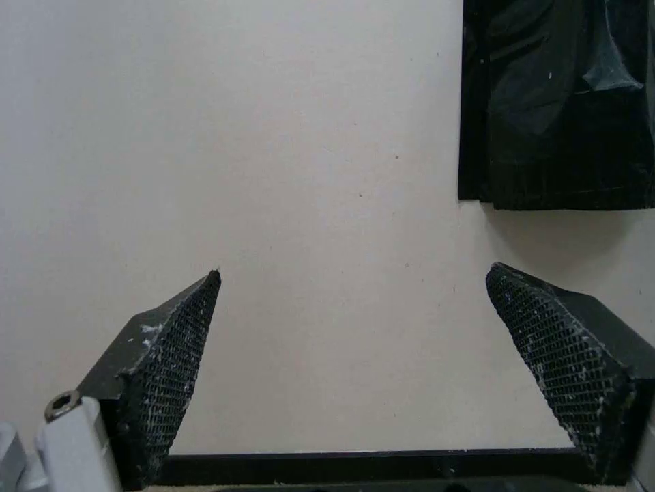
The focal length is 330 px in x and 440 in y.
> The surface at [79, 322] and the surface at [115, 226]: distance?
About 17.0cm.
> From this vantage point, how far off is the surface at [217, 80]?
About 53.9cm.
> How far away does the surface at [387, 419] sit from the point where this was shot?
About 62.6cm.
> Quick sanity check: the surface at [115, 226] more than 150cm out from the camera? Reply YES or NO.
NO.
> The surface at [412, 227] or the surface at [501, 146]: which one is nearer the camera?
The surface at [501, 146].
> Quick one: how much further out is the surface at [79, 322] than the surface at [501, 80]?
About 17.3cm.
